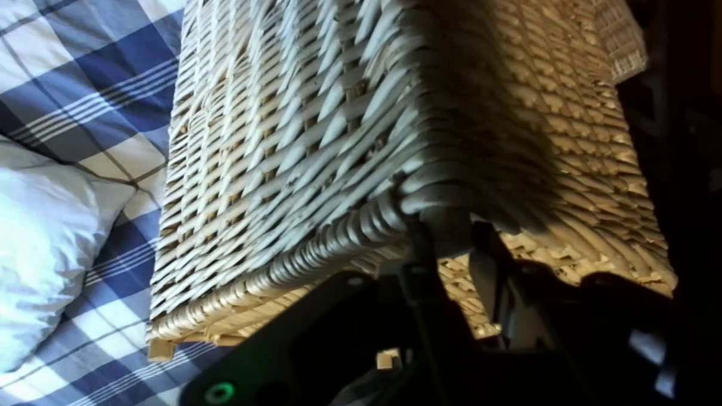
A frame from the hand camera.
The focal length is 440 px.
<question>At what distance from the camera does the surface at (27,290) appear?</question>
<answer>93 centimetres.</answer>
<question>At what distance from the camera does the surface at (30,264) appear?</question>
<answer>88 centimetres.</answer>
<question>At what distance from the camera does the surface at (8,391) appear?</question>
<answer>117 centimetres.</answer>
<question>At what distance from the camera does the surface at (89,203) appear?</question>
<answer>82 centimetres.</answer>
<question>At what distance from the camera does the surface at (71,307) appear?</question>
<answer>105 centimetres.</answer>
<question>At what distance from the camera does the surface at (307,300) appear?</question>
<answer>11 centimetres.</answer>
